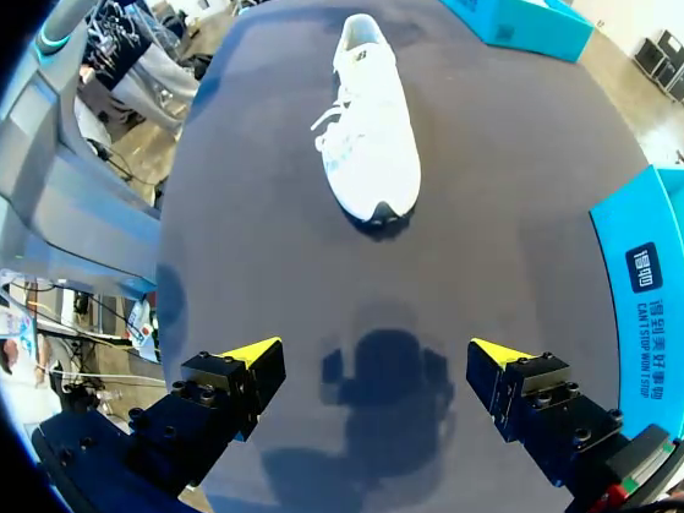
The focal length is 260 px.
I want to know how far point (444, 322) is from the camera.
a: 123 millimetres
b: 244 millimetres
b
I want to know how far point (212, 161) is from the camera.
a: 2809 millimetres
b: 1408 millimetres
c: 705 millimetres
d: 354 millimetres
d
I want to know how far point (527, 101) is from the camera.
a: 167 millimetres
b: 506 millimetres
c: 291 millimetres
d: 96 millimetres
c
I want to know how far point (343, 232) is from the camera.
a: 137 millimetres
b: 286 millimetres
b
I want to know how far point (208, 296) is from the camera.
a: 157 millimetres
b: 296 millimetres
b
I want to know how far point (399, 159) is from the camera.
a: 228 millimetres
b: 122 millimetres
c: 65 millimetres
a
